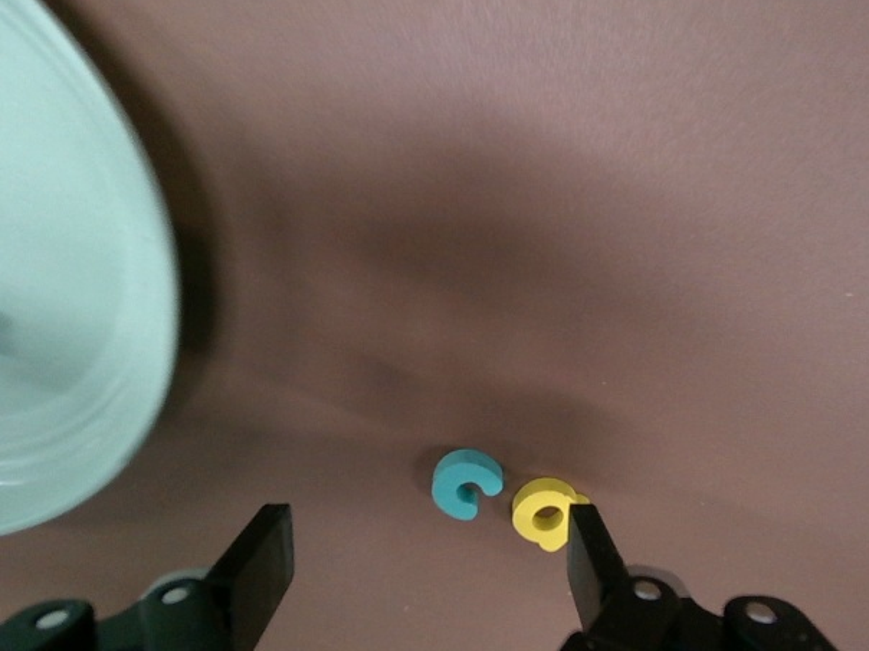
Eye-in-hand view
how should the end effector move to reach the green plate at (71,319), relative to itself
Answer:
Left 11.5 centimeters, up 5.9 centimeters and forward 1.6 centimeters
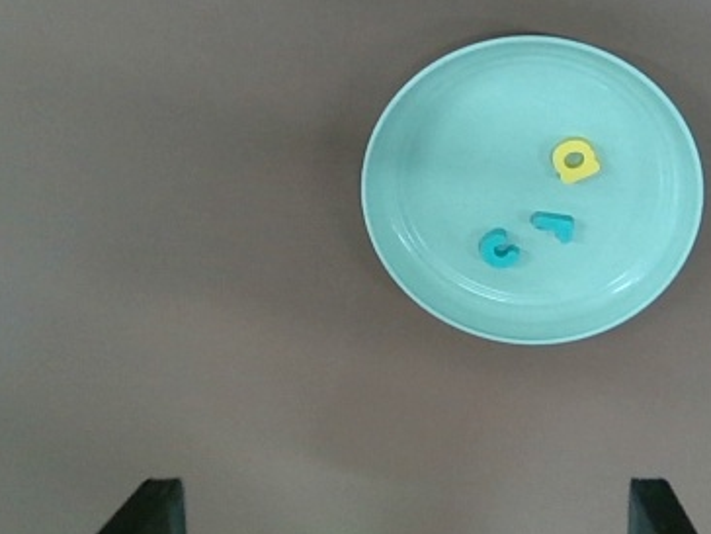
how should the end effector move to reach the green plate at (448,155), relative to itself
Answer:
Right 0.4 centimeters, up 6.8 centimeters and forward 29.9 centimeters
